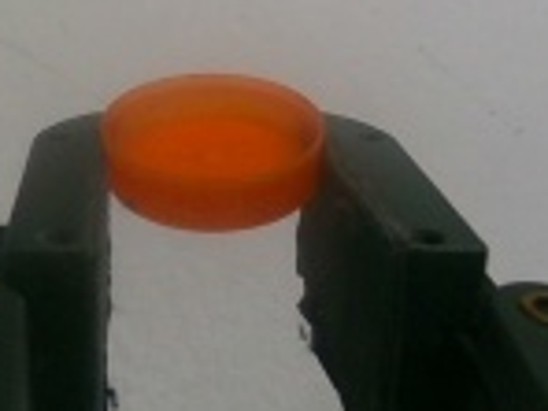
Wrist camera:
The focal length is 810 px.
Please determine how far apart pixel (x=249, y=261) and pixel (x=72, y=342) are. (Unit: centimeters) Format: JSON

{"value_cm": 11.5}

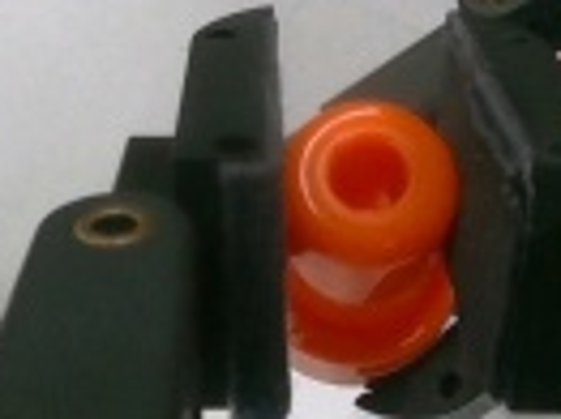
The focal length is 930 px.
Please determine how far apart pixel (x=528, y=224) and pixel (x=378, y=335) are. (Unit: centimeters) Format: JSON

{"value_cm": 2.8}

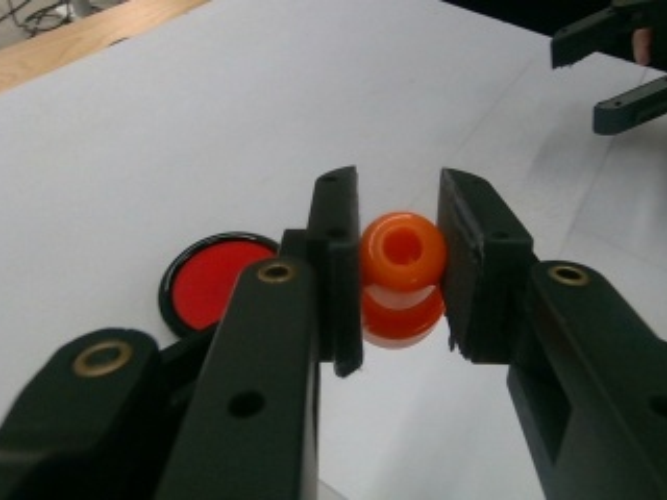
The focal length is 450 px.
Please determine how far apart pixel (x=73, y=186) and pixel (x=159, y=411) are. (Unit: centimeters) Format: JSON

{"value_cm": 26.4}

